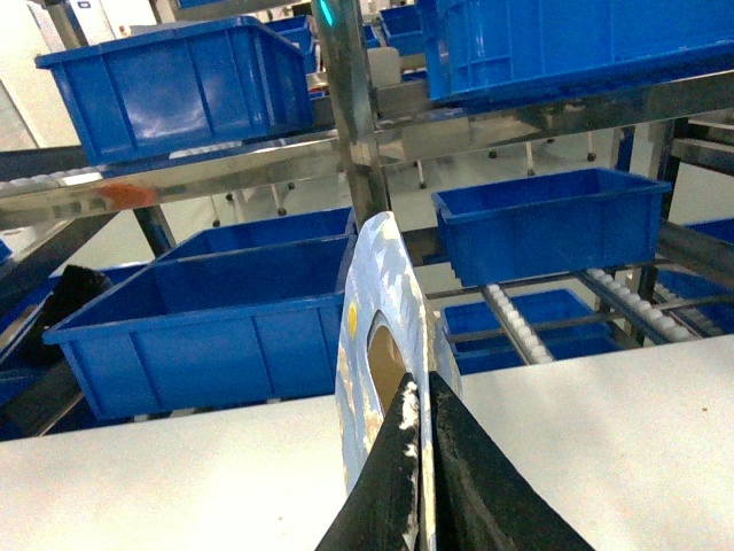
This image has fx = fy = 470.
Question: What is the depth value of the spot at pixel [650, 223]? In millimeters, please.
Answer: 969 millimetres

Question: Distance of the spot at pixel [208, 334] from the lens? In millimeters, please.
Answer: 687 millimetres

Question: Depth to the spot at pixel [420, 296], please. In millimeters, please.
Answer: 110 millimetres

